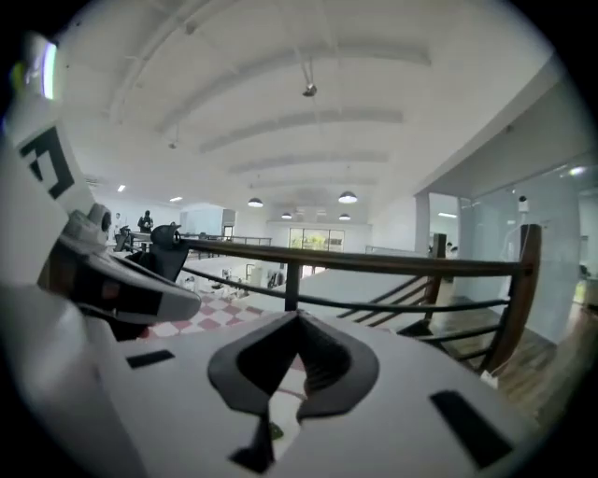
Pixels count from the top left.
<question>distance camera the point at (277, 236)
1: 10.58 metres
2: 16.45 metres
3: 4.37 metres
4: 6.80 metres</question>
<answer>4</answer>
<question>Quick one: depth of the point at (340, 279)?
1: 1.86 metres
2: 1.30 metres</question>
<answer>1</answer>
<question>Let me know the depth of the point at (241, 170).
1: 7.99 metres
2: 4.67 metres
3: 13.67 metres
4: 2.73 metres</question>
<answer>2</answer>
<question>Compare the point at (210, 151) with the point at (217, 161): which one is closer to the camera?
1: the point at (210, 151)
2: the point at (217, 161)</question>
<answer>1</answer>
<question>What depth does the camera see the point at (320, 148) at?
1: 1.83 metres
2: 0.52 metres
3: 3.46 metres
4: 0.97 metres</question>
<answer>3</answer>
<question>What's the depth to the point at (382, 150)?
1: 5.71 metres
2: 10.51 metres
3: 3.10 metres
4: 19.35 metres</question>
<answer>3</answer>
